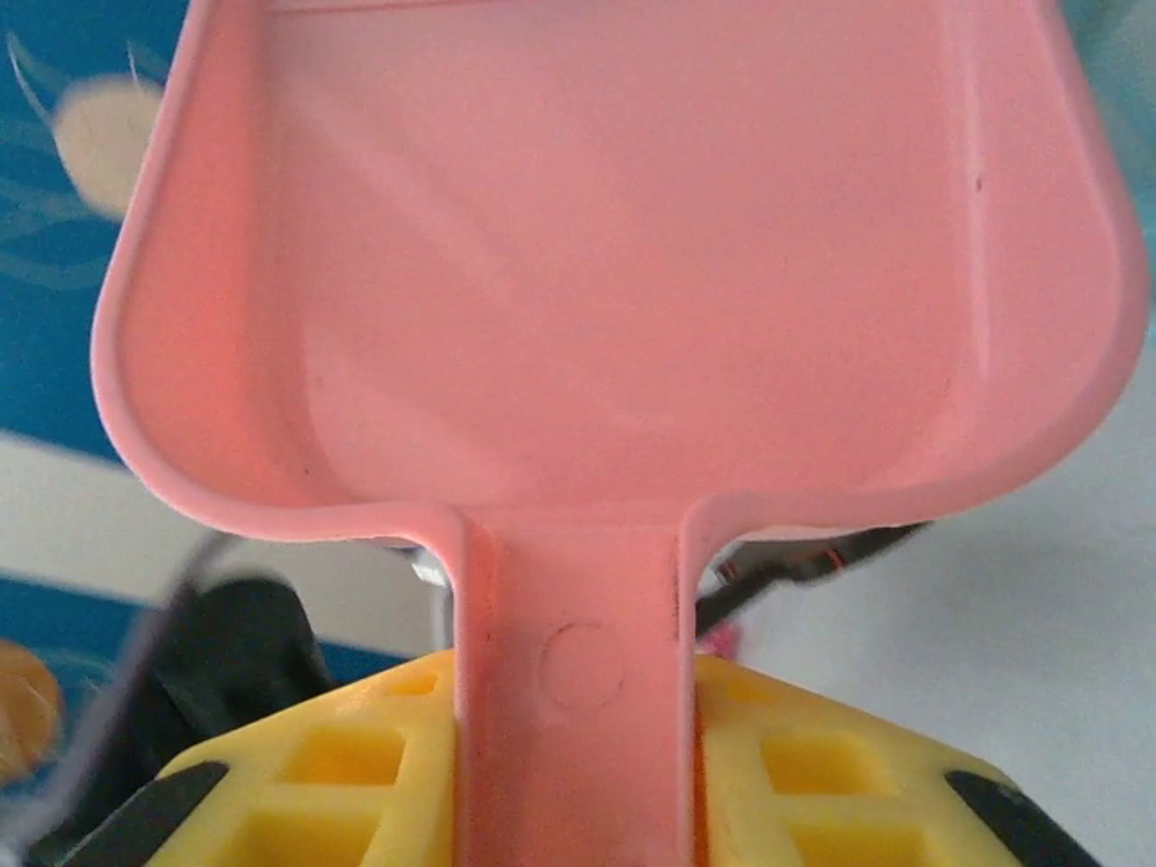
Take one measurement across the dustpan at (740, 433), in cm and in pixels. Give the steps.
Actual size: about 11.6 cm
Edge pixels: (109, 433), (1090, 433)
Apparent size = 1090 - 109 = 981 px
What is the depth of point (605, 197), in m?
0.123
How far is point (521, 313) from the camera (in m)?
0.120
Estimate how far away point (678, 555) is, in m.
0.074
